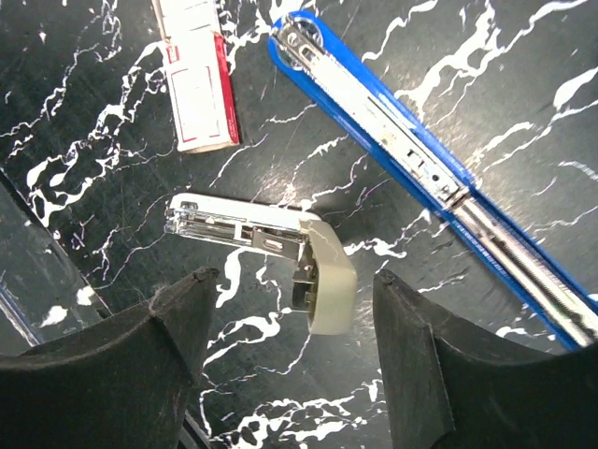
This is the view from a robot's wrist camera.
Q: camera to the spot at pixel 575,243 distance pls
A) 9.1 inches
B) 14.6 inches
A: A
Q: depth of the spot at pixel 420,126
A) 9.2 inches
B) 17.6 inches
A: A
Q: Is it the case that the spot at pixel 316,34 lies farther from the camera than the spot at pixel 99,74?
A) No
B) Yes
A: A
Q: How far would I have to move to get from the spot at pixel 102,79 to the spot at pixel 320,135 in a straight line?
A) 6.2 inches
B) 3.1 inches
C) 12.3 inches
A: A
